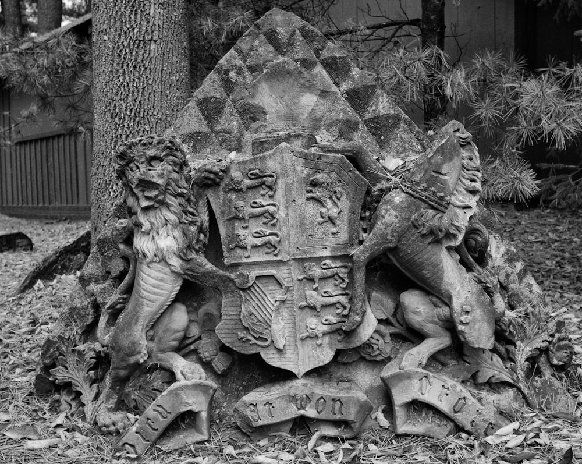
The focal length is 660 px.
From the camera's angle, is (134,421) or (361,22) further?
(361,22)

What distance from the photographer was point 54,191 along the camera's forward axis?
1171 centimetres

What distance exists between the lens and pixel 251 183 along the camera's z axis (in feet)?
10.6

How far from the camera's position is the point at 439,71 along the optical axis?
5.26 meters

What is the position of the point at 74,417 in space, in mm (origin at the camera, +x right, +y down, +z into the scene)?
(-1136, 973, 3465)

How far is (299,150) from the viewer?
128 inches

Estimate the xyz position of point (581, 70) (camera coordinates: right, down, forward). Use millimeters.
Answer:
(2030, -1132, 4613)

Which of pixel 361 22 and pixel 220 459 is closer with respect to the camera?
pixel 220 459

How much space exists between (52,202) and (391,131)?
9.42m

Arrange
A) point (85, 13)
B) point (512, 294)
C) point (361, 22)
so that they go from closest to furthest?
point (512, 294) < point (361, 22) < point (85, 13)

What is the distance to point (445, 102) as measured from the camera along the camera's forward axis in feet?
18.6

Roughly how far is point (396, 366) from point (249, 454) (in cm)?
82

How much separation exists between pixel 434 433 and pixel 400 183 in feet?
4.00

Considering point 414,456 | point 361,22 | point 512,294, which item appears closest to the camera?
point 414,456

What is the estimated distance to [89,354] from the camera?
3510 mm

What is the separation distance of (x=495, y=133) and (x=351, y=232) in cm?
374

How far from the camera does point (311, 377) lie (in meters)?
3.24

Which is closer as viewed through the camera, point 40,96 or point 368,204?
point 368,204

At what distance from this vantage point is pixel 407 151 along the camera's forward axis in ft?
11.9

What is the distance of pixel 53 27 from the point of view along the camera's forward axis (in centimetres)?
1131

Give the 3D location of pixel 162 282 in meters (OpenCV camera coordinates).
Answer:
(-0.62, 0.24, 3.17)

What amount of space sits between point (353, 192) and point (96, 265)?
1.49m

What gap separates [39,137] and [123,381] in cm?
936
